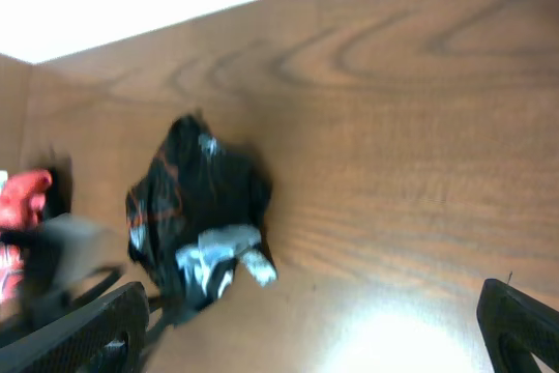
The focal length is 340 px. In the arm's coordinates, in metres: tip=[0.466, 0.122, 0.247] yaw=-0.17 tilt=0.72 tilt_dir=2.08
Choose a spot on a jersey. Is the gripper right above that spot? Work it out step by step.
Jersey: pixel (195, 211)
Spot straight below the gripper: (444, 249)
Offset right in the image ≈ -0.286 m
Offset up in the image ≈ 0.037 m
Image right, in the arm's axes = (cos(yaw), sin(yaw)) = (cos(-0.17), sin(-0.17)) = (0.986, -0.169)
Image up, in the arm's axes = (-sin(yaw), cos(yaw)) = (0.169, 0.986)
Move = offset right * image right + offset up * image up = -0.286 * (0.986, -0.169) + 0.037 * (0.169, 0.986) = (-0.276, 0.085) m
New position = tip + move = (0.466, 0.122) + (-0.276, 0.085) = (0.190, 0.207) m
Distance to move = sqrt((-0.276)^2 + 0.085^2) = 0.289 m
Lined up (within 0.02 m)? 0.289 >= 0.02, so no
